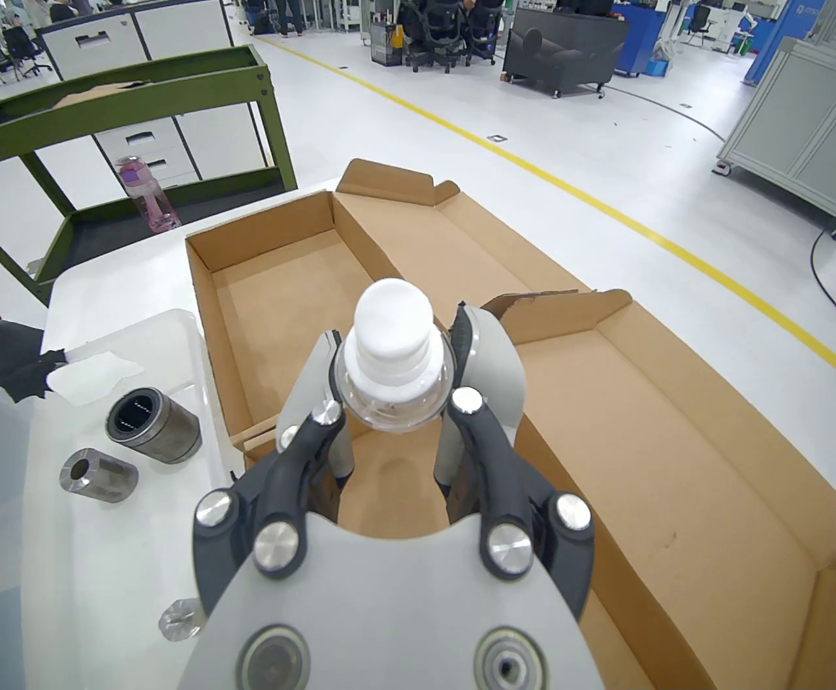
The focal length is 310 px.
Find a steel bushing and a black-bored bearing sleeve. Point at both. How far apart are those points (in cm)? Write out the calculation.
Steel bushing: pixel (98, 474), depth: about 25.3 cm
Black-bored bearing sleeve: pixel (153, 426), depth: about 25.7 cm
Difference across the image: about 6.8 cm
Depth difference = 25.7 - 25.3 = 0.4 cm
Straight-line distance = sqrt(difference across the image^2 + depth difference^2) = sqrt(6.8^2 + 0.4^2) = 6.8 cm
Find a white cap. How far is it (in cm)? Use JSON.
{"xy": [395, 346], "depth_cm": 7.6}
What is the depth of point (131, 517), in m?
0.275
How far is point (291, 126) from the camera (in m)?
2.447
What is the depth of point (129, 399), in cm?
27.1
